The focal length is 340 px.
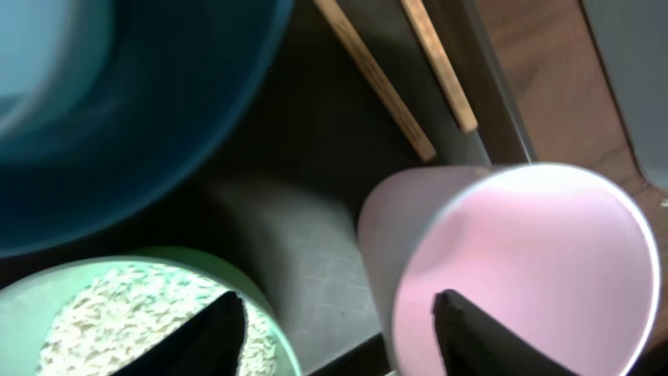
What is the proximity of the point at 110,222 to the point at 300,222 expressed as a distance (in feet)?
0.251

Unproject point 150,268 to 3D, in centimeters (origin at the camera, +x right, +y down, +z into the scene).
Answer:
(-7.5, 3.2, 13.6)

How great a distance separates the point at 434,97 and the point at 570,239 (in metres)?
0.082

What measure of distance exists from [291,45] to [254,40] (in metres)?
0.043

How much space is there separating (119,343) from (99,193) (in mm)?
70

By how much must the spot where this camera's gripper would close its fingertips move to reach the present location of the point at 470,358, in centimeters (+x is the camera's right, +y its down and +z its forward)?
(2.9, 0.3, -2.3)

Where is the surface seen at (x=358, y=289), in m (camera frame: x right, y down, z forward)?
(0.010, 0.049, 0.166)

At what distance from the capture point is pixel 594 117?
0.571 feet

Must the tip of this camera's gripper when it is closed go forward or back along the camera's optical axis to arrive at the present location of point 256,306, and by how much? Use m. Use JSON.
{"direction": "forward", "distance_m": 0.034}

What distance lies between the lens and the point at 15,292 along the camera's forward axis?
10.4 cm

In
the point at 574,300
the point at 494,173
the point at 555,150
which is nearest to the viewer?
the point at 494,173

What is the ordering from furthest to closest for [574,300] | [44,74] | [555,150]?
[555,150] → [44,74] → [574,300]

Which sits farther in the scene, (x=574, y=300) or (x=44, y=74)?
(x=44, y=74)

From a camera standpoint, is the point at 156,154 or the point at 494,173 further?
the point at 156,154

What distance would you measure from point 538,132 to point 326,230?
0.386 ft

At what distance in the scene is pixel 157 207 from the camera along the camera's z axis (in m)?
0.146

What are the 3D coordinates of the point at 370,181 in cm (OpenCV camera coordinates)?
(1.5, -0.4, 15.8)

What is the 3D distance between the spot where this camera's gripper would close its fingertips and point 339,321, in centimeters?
7.9

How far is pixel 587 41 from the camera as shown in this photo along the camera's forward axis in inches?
6.56

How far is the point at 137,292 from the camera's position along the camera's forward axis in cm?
13.7

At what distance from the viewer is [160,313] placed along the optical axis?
5.52 inches

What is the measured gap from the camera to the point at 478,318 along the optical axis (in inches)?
2.90

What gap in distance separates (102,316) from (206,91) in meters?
0.099

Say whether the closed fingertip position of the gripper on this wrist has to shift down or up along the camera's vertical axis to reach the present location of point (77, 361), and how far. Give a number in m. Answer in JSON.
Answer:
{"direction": "down", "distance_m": 0.035}

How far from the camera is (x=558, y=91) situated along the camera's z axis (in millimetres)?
169

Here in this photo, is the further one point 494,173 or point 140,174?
point 140,174

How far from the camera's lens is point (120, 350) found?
14.0 cm
